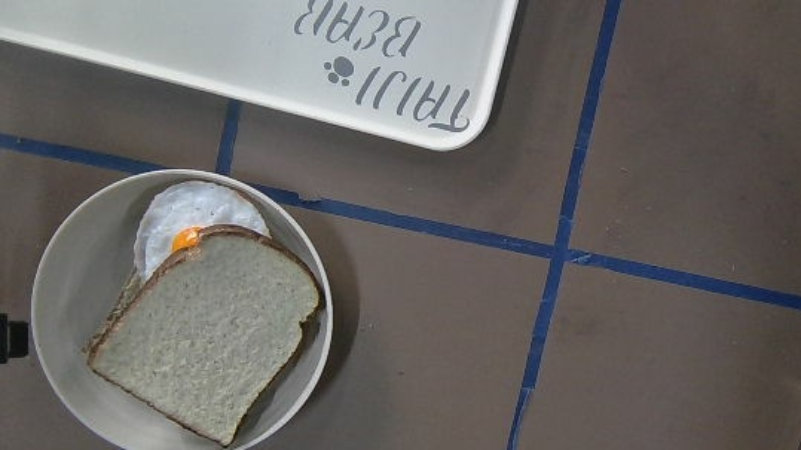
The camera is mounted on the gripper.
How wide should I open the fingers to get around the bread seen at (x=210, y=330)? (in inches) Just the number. 4.1
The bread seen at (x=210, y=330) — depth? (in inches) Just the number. 18.1
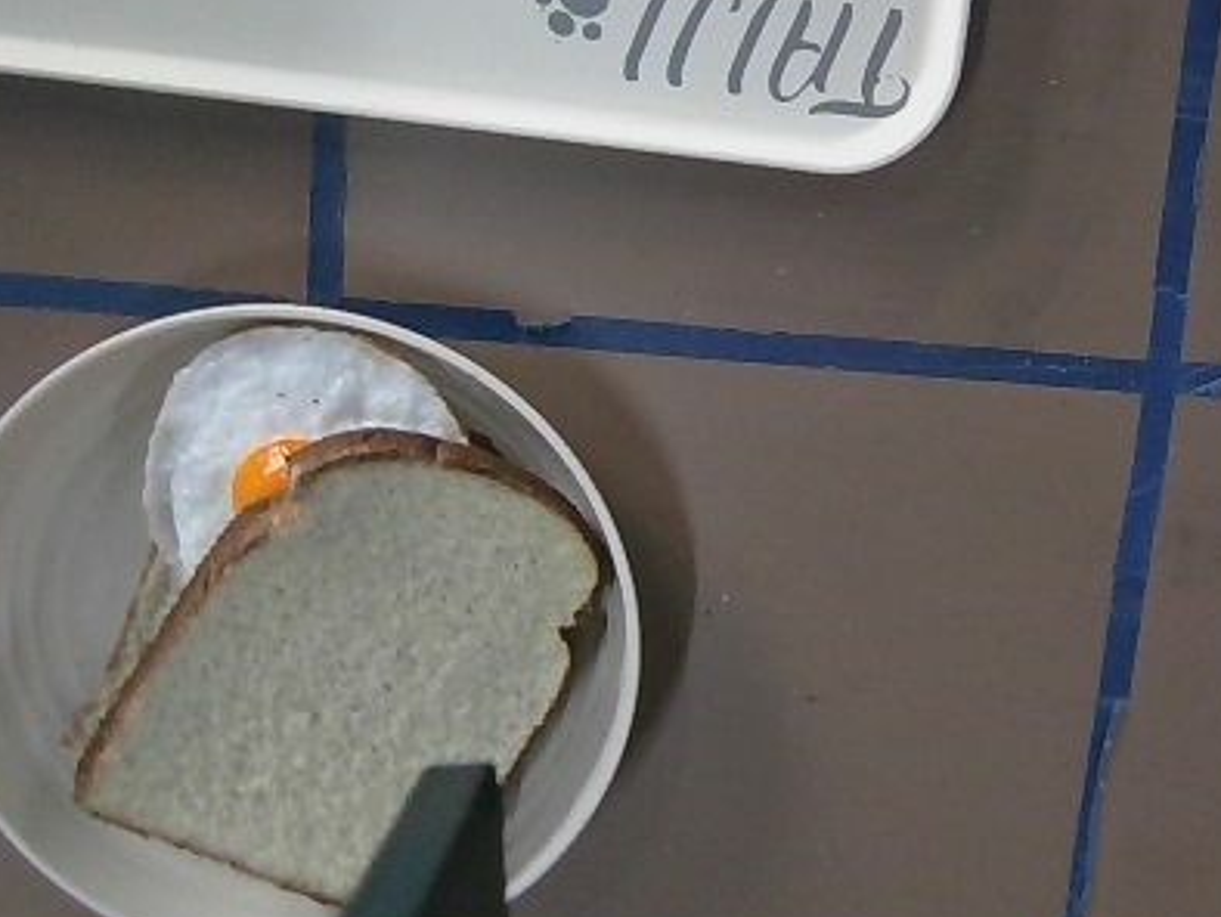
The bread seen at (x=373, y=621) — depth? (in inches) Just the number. 15.6
